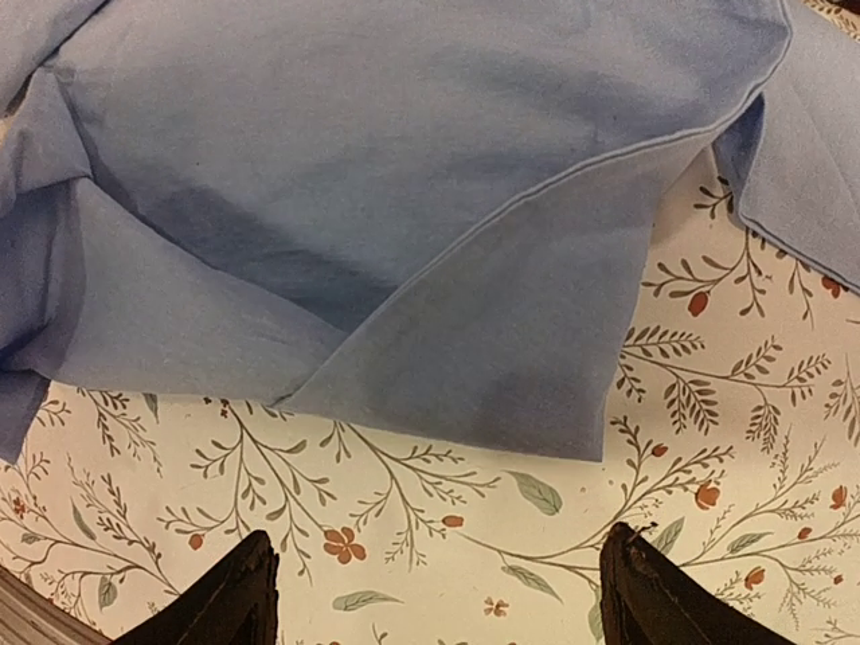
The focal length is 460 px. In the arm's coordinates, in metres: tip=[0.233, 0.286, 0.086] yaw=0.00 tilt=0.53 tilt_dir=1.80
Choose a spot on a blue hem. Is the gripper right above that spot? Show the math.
Blue hem: at (484, 363)
Spot straight below the gripper: (463, 470)
Offset right in the picture ~ 0.009 m
Offset up in the picture ~ 0.042 m
Picture right, in the arm's axes = (cos(yaw), sin(yaw)) = (cos(0.00), sin(0.00)) = (1.000, 0.000)
Picture up, in the arm's axes = (-sin(yaw), cos(yaw)) = (0.000, 1.000)
Move = offset right * picture right + offset up * picture up = 0.009 * (1.000, 0.000) + 0.042 * (0.000, 1.000) = (0.009, 0.042) m
New position = tip + move = (0.233, 0.286) + (0.009, 0.042) = (0.242, 0.328) m
Length of the move = sqrt(0.009**2 + 0.042**2) = 0.043 m
Lined up (within 0.02 m)? 0.043 >= 0.02, so no
